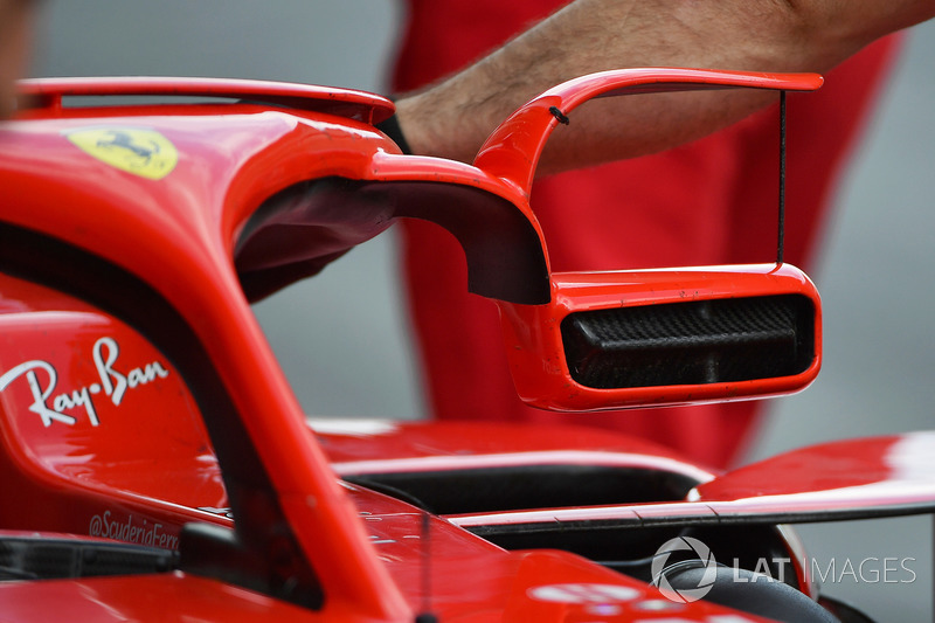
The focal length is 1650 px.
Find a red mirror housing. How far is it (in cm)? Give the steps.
Location: (666, 337)
Edges: (507, 351), (821, 325)
Span in the image = √((821 - 507)² + (351 - 325)²) = 315 px
True span ≈ 20.4 cm
Depth = focal length · true span / span in the image = 1650 · 20.4 / 315 = 106.9 cm
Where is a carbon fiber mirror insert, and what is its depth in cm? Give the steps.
Location: (690, 341)
Edges: (566, 351), (814, 332)
Span in the image = √((814 - 566)² + (351 - 332)²) = 249 px
True span ≈ 16.2 cm
Depth = focal length · true span / span in the image = 1650 · 16.2 / 249 = 107.3 cm
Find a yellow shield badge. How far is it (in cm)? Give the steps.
Location: (129, 150)
Edges: (67, 135), (178, 160)
Span in the image = √((178 - 67)² + (160 - 135)²) = 114 px
True span ≈ 6.1 cm
Depth = focal length · true span / span in the image = 1650 · 6.1 / 114 = 88.3 cm
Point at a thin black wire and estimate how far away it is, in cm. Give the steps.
Location: (782, 181)
Edges: (781, 263), (783, 91)
Span in the image = √((783 - 781)² + (263 - 91)²) = 172 px
True span ≈ 12.0 cm
Depth = focal length · true span / span in the image = 1650 · 12.0 / 172 = 115.1 cm
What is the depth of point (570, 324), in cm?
104.3
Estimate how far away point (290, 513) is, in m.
0.87
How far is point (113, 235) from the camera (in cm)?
86.4
